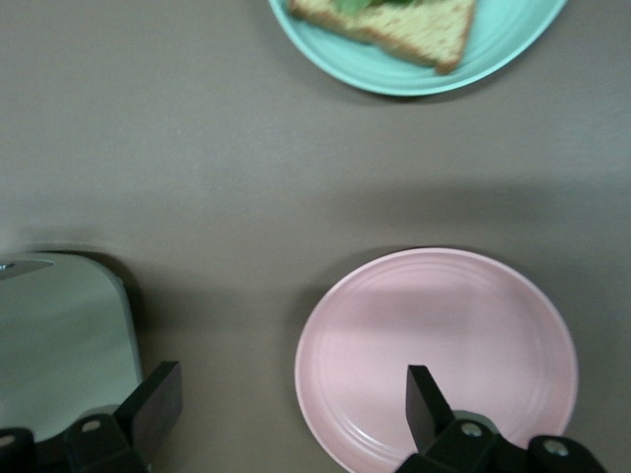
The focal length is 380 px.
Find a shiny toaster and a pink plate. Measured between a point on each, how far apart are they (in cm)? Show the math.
Shiny toaster: pixel (59, 335), depth ≈ 23.7 cm
Pink plate: pixel (438, 355), depth ≈ 29.7 cm
Gap in the image plane ≈ 25.7 cm
Depth gap = 29.7 − 23.7 = 6.0 cm
Total distance = √(gap in the image plane² + depth gap²) = √(25.7² + 6.0²) = 26.4 cm
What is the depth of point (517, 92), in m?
0.260
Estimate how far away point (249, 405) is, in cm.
32.6
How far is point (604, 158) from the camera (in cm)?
26.1
